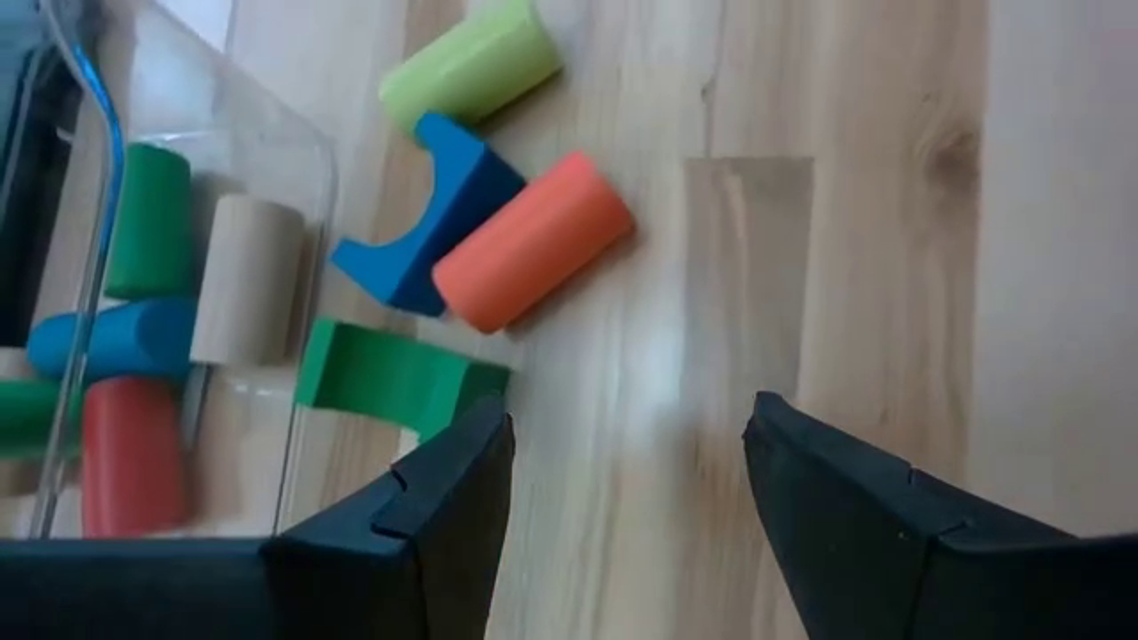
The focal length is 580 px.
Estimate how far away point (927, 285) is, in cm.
15.9
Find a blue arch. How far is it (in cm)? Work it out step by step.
Pixel: (429, 214)
Edges: (376, 300), (481, 141)
Size in pixels = sqrt((481 - 376)**2 + (300 - 141)**2) = 191 px
True size ~ 6.0 cm
Distance = focal length * true size / size in pixels = 580 * 6.0 / 191 = 18.2 cm
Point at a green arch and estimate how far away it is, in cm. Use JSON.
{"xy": [393, 376], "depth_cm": 19.1}
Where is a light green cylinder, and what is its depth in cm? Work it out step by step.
Pixel: (472, 63)
Edges: (444, 34), (494, 113)
Size in pixels = sqrt((494 - 444)**2 + (113 - 34)**2) = 93 px
True size ~ 3.0 cm
Distance = focal length * true size / size in pixels = 580 * 3.0 / 93 = 18.7 cm
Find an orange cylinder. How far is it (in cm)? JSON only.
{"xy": [536, 240], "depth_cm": 17.0}
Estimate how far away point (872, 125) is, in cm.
16.9
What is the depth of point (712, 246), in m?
0.18
